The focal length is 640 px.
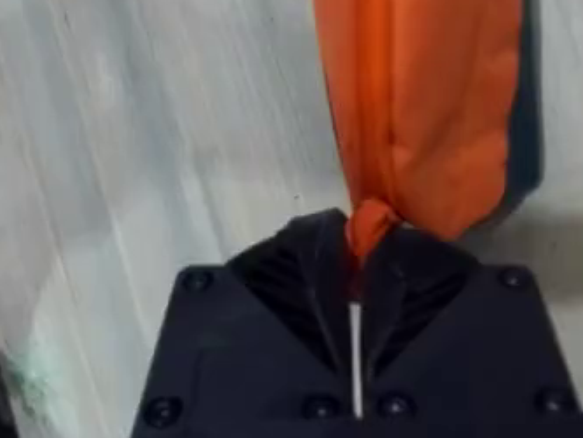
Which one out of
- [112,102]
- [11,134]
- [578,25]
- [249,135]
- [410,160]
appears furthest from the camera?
[11,134]

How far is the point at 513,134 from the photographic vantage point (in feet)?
0.845

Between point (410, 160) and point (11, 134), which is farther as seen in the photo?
point (11, 134)

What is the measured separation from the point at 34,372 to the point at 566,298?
28.3 centimetres

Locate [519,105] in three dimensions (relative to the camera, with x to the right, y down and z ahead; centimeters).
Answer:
(9.4, -4.7, 25.5)

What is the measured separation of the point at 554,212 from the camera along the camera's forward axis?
255mm

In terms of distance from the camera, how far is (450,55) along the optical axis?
188 mm

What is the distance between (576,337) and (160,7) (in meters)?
0.244

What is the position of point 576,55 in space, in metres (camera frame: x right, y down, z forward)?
(0.114, -0.066, 0.244)

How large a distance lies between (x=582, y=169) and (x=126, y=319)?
23.4cm

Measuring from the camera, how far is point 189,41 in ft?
1.022

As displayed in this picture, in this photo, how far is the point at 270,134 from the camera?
0.300 m

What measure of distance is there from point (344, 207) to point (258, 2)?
0.339 feet

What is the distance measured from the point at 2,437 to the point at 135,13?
244mm

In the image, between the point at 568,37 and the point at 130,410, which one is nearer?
the point at 568,37

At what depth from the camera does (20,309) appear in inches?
14.62

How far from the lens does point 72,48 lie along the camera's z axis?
33.8 centimetres

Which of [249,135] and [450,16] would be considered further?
[249,135]

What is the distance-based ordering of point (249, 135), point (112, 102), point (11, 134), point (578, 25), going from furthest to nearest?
1. point (11, 134)
2. point (112, 102)
3. point (249, 135)
4. point (578, 25)

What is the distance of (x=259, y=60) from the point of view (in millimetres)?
298

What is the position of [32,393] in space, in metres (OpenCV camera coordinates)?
(-0.142, 0.096, 0.375)

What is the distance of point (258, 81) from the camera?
300mm

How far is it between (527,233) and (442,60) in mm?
106
